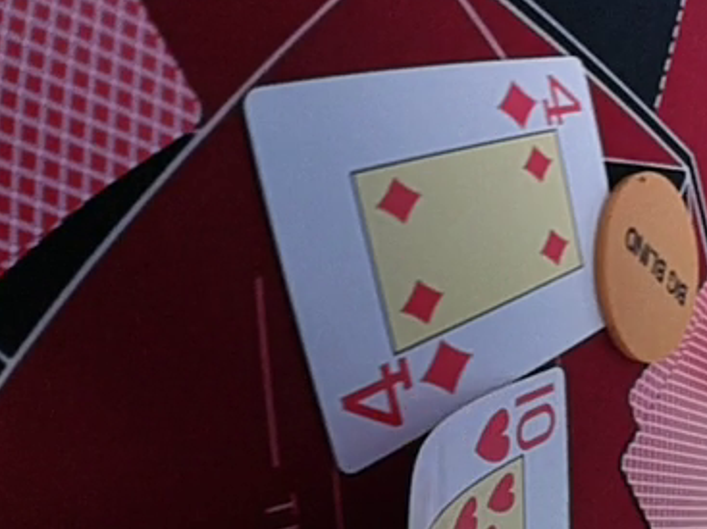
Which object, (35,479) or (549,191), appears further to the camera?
(549,191)

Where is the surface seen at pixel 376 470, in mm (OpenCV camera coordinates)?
(4, 35, 107)

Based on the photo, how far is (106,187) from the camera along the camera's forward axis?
0.274 ft

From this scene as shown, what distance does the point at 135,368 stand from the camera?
0.279ft

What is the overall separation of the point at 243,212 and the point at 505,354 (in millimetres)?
60

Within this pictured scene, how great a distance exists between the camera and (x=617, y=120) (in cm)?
15.1

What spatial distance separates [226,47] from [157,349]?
45 mm

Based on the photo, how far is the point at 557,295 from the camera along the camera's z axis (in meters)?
0.14

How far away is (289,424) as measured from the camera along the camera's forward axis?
98mm

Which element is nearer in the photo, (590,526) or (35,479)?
(35,479)

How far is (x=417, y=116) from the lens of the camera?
0.373 ft

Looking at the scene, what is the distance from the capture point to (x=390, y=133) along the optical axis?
4.34 inches

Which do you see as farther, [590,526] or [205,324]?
[590,526]

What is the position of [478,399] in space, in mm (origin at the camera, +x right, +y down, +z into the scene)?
(23, 25, 120)

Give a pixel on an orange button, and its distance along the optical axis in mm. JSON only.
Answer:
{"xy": [648, 264], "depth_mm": 150}

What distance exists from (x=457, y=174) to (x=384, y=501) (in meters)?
0.06

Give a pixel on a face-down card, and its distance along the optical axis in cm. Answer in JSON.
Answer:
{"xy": [700, 451], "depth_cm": 17.3}

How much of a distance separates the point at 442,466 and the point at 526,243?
0.05 meters

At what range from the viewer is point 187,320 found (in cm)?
9.0
